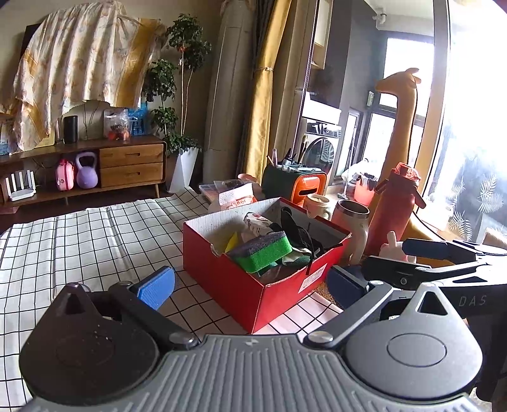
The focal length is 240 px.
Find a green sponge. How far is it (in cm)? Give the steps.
Location: (259, 252)
Edges: (237, 263), (287, 238)
Size in pixels = sqrt((287 - 237)^2 + (263 - 238)^2) = 56 px
Physical size: about 7.3 cm
Distance from the camera = focal length * physical size / size in pixels = 240 * 7.3 / 56 = 31.3 cm
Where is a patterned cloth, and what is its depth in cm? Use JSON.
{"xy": [87, 52], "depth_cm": 107.6}
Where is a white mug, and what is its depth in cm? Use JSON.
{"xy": [317, 205], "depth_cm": 65.3}
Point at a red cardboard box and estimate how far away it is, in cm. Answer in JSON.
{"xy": [254, 304], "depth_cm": 30.3}
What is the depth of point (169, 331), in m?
0.060
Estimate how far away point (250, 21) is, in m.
1.403
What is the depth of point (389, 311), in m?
0.076
